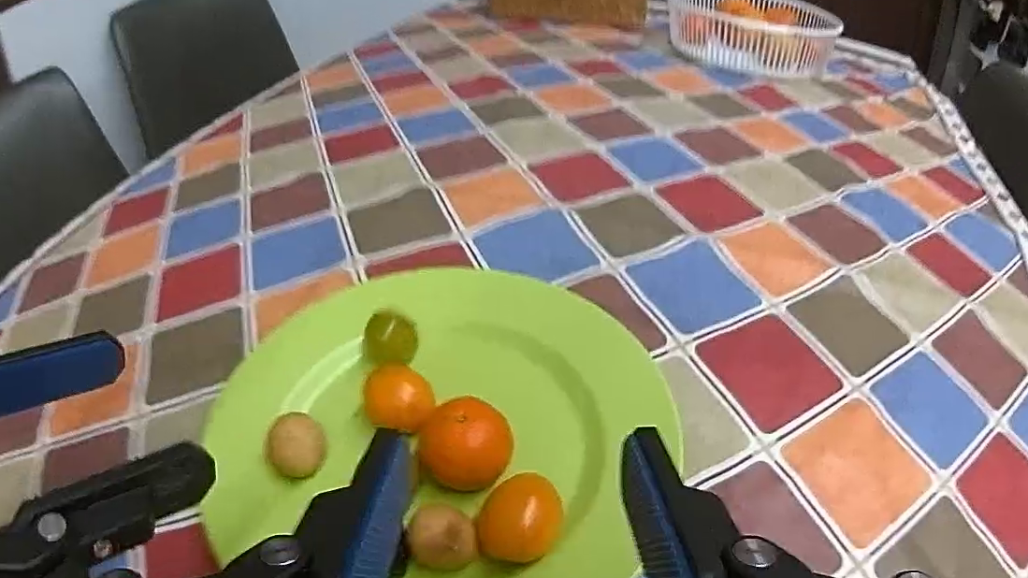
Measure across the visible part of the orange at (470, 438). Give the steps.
Physical size ~ 3.7 cm
Edge pixels: (433, 476), (497, 412)
Size in pixels = sqrt((497 - 433)**2 + (476 - 412)**2) = 91 px
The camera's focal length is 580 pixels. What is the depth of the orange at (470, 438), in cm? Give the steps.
Distance = focal length * physical size / size in pixels = 580 * 3.7 / 91 = 23.6 cm
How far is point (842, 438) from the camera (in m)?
0.251
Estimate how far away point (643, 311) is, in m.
0.327
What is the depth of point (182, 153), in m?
0.529
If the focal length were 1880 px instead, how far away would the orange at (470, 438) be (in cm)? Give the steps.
Distance = focal length * physical size / size in pixels = 1880 * 3.7 / 91 = 76.4 cm
